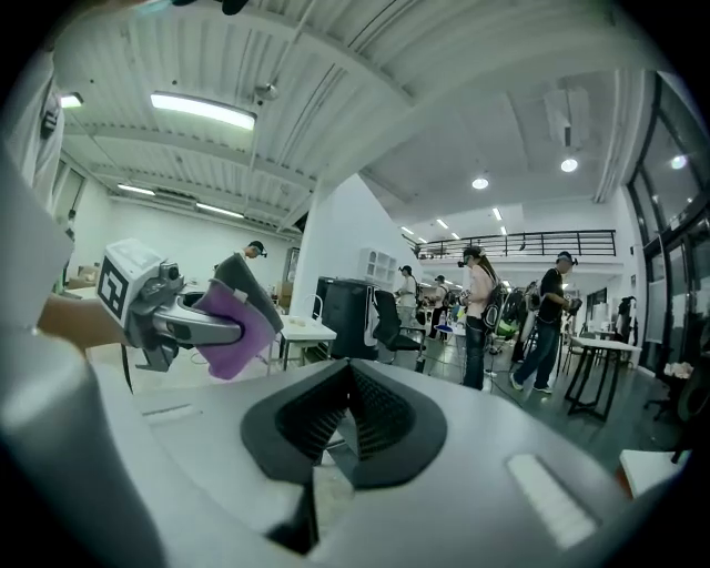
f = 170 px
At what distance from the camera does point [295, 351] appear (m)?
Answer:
Somewhere near 2.08 metres.
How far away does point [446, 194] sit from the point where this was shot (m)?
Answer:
Around 6.27 metres.
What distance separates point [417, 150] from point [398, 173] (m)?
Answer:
I'd say 1.43 metres.
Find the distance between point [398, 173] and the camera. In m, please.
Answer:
Point [398, 173] sits about 5.87 metres away.
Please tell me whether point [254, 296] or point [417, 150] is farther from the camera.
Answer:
Point [417, 150] sits farther back.
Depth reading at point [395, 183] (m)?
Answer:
6.54 metres from the camera.
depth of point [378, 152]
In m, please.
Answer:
Somewhere near 1.56 metres.
